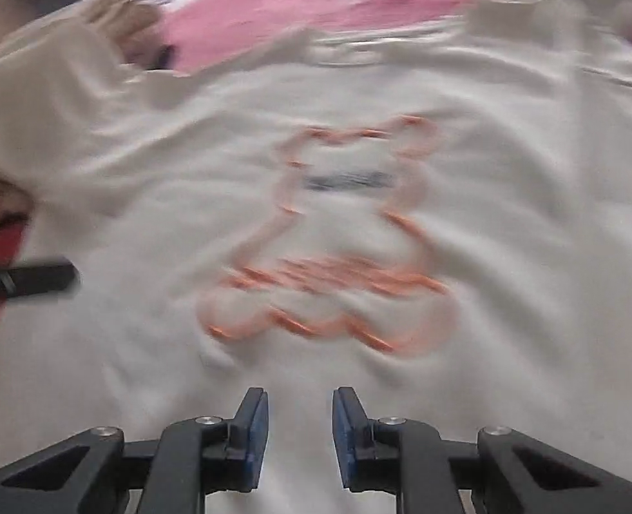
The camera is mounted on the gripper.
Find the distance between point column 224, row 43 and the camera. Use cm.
I'd say 51.2 centimetres.
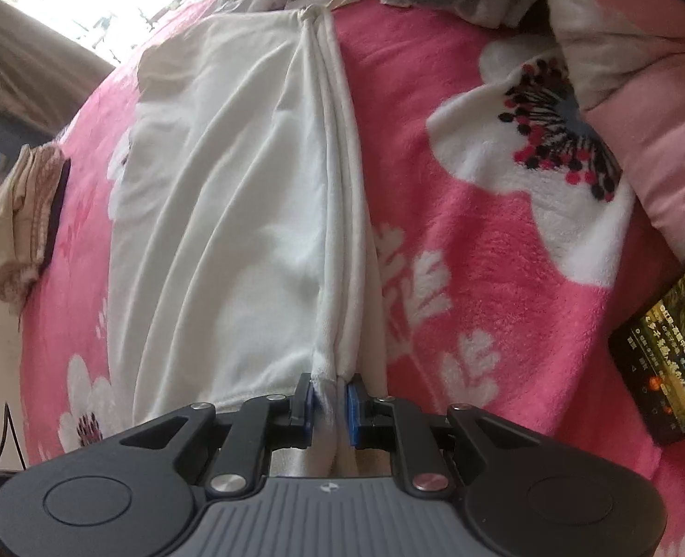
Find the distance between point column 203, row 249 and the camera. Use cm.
I'd say 20.0 centimetres.
